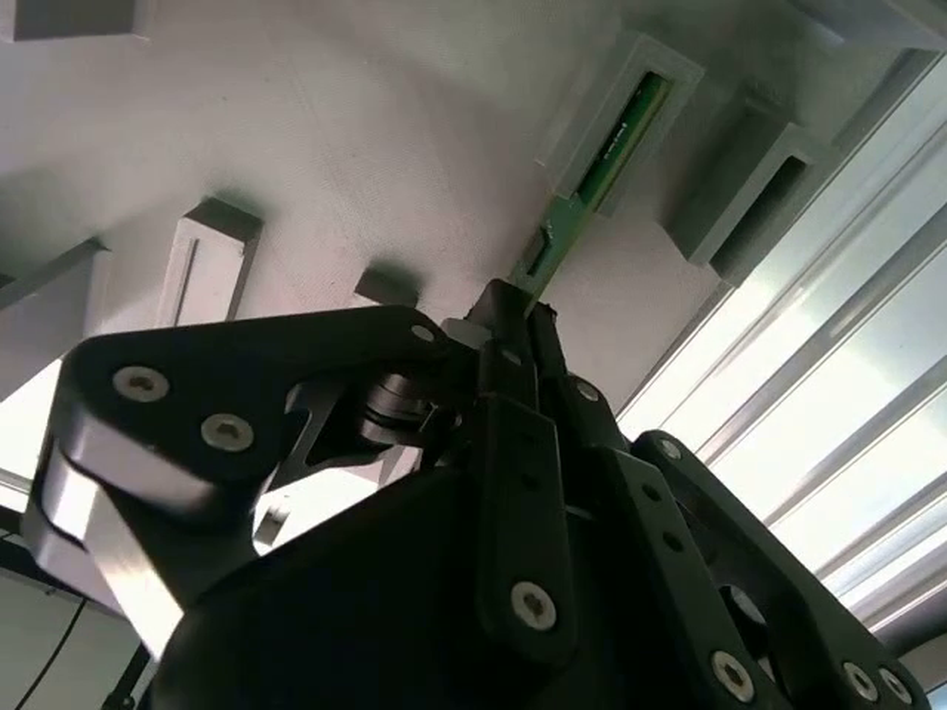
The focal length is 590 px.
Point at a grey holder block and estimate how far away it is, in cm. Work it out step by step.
Location: (771, 166)
Endpoints: (704, 265), (795, 125)
Size in the image = √((795 − 704)² + (265 − 125)²) = 167 px
Actual size ≈ 3.5 cm
Depth = focal length × actual size / size in the image = 590 × 3.5 / 167 = 12.4 cm
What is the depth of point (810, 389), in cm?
18.6
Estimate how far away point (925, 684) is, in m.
0.222
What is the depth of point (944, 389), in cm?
18.3
